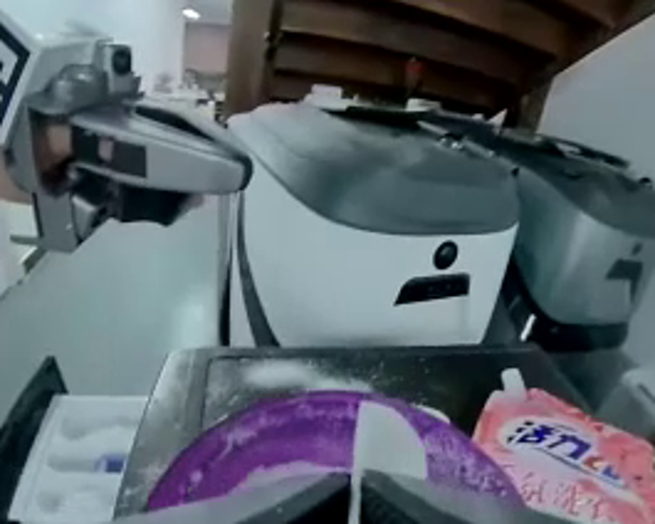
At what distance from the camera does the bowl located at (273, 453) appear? 0.187 m
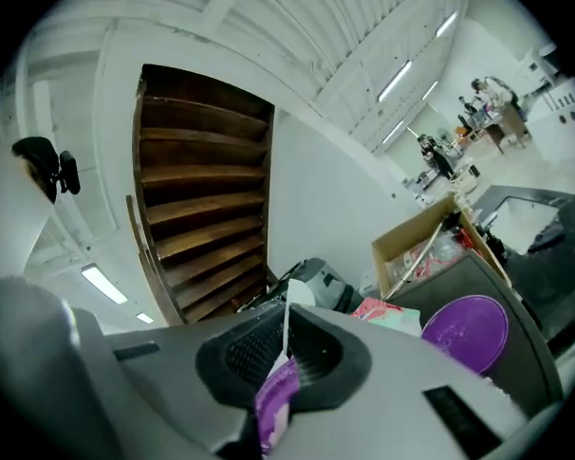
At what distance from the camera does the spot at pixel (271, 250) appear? 1.877 m
